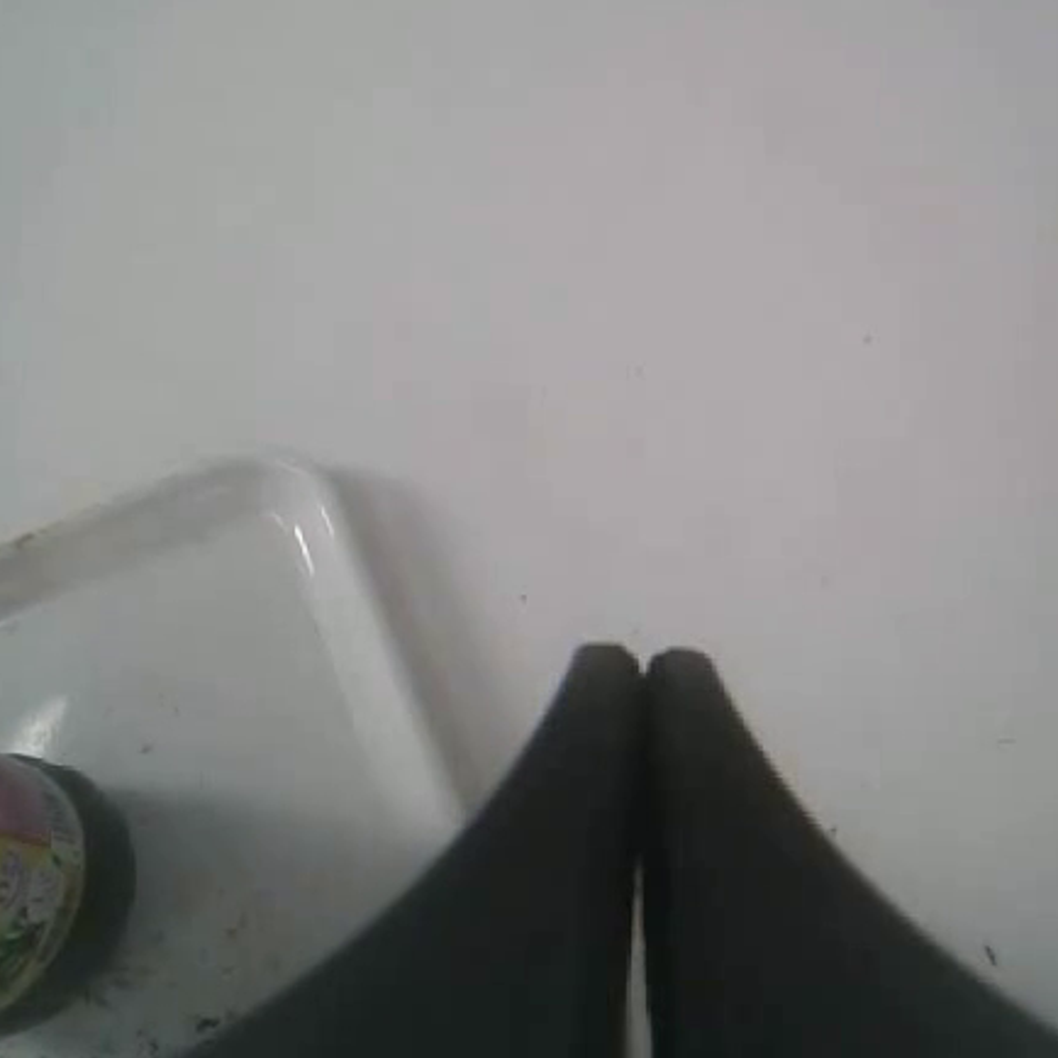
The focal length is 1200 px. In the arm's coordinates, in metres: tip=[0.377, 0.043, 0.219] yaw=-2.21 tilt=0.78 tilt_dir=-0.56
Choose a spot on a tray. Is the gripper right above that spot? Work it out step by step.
Tray: pixel (184, 642)
Going straight down, the gripper lands at: (683, 888)
Error right in the image ≈ -0.141 m
Error up in the image ≈ 0.064 m
Image right, in the arm's axes = (cos(yaw), sin(yaw)) = (cos(-2.21), sin(-2.21)) = (-0.597, -0.803)
Image up, in the arm's axes = (-sin(yaw), cos(yaw)) = (0.803, -0.597)
Move = error right × image right + error up × image up = -0.141 × (-0.597, -0.803) + 0.064 × (0.803, -0.597) = (0.136, 0.075) m
Target = tip + move = (0.377, 0.043) + (0.136, 0.075) = (0.513, 0.118) m
Distance to move = √(0.136² + 0.075²) = 0.155 m
Lined up (within 0.02 m)? 0.155 ≥ 0.02, so no
